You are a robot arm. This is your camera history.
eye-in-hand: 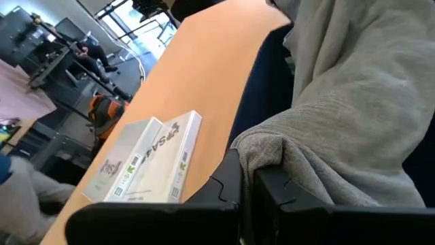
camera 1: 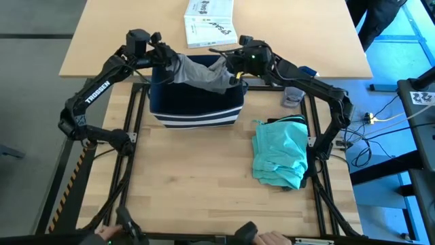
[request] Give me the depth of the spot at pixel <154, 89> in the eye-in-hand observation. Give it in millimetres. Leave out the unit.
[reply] 996
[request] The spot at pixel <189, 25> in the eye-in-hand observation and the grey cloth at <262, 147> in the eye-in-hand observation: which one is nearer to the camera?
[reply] grey cloth at <262, 147> in the eye-in-hand observation
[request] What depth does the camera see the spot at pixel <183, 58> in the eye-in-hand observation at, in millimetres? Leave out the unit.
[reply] 1028
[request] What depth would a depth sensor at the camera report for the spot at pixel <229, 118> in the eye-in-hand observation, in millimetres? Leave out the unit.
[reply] 621
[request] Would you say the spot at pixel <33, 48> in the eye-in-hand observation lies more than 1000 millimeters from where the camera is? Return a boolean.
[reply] true
